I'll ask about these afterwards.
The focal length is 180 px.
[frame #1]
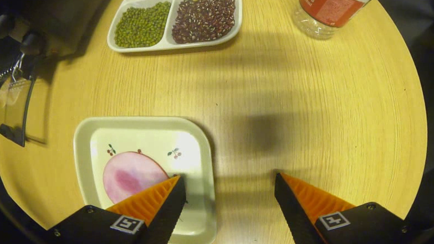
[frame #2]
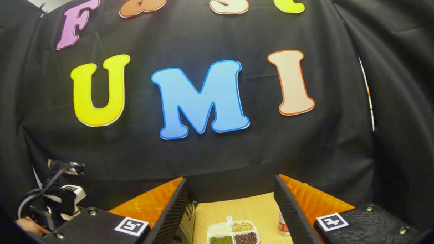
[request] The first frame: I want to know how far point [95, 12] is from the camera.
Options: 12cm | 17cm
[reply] 17cm
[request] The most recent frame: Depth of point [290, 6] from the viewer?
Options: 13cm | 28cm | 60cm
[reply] 60cm
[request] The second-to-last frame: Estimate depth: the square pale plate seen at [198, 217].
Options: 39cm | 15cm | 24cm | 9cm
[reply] 15cm
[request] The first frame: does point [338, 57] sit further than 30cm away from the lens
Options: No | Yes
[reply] No
